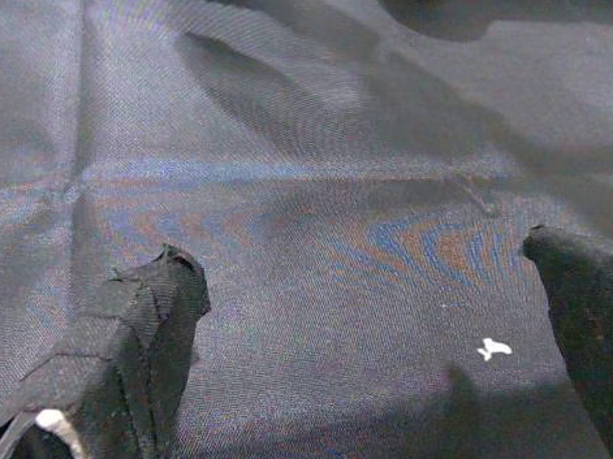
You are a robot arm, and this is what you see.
Depth-wise, pixel <378, 343> or pixel <158, 72>: which comes first? Tell me briefly. Answer: Closer: pixel <378, 343>
Depth estimate for pixel <289, 186>, please. Round it. Tell me briefly. Answer: About 20cm.
Tell me the distance between the camera and pixel <359, 29>. Round it. Tell me briefly. Answer: 27cm, roughly.
What depth does the camera see pixel <557, 311> at? Round it. Tell me briefly. Answer: About 10cm from the camera.
Estimate how far from the lens pixel <419, 343> is. Round it. Answer in a sentence. Answer: Pixel <419, 343> sits about 17cm away.
Roughly how far is pixel <289, 186> from pixel <557, 311> in the actual scene? Round it. Tell me briefly. Answer: roughly 12cm
Tell me how far into the scene pixel <102, 198> sits, measured from the camera. Round it. Answer in a sentence. Answer: It's roughly 18cm from the lens.
